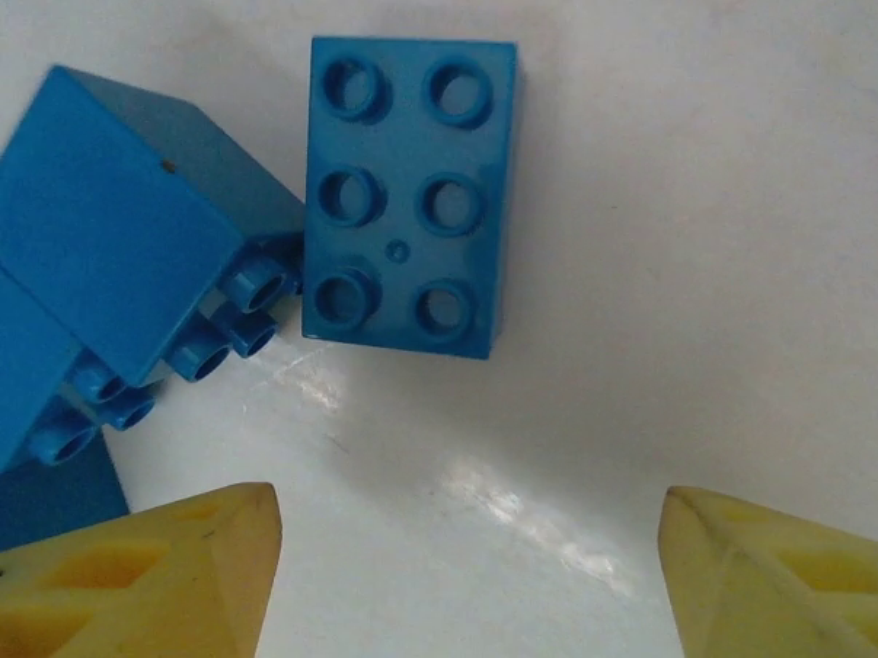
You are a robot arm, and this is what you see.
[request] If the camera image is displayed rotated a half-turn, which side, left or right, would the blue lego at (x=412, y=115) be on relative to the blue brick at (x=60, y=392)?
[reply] Left
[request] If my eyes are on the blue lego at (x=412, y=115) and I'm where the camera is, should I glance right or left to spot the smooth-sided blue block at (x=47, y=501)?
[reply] Left
